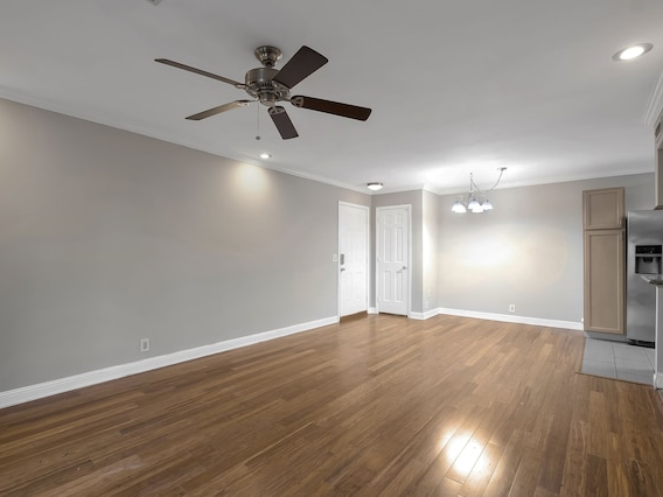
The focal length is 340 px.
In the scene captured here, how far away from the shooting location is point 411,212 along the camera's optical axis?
6.36 metres

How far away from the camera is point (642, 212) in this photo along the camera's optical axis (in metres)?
4.50

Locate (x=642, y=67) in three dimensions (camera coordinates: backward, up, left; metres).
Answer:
(-2.34, 1.21, -2.07)

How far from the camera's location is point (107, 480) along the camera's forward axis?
183 cm

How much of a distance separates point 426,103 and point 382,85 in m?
0.51

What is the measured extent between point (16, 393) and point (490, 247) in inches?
259

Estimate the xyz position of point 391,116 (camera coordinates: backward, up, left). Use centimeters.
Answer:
(-311, 120, -54)

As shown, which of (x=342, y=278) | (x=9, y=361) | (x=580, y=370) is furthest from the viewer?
(x=342, y=278)

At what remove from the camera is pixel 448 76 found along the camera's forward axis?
2435 mm

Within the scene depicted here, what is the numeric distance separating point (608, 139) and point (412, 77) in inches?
110

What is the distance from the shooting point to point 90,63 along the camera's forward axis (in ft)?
7.37

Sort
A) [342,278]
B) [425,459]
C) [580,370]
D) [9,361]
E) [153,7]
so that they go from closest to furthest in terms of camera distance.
1. [153,7]
2. [425,459]
3. [9,361]
4. [580,370]
5. [342,278]

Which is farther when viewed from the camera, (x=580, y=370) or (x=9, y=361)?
(x=580, y=370)

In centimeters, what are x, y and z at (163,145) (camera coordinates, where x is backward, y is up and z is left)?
(-359, 111, 180)

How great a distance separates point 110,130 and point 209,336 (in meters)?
2.43

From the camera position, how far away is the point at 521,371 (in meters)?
3.60

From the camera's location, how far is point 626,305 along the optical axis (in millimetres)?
4696

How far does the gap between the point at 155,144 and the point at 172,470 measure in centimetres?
302

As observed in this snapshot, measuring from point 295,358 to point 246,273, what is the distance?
128cm

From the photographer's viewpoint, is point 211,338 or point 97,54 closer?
point 97,54

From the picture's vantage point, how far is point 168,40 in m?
2.00

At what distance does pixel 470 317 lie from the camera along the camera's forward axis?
251 inches
